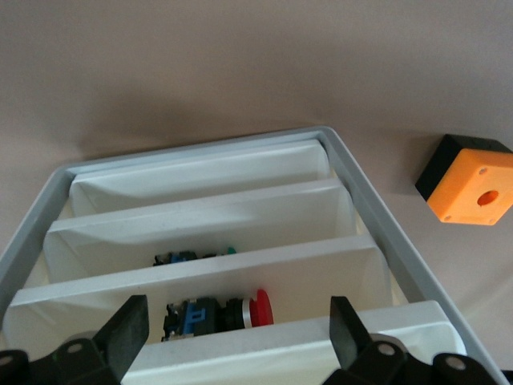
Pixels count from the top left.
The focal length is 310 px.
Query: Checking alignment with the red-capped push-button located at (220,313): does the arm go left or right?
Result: Left
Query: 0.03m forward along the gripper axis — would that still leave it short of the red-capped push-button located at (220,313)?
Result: Yep
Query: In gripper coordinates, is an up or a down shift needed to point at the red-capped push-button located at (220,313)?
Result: Down
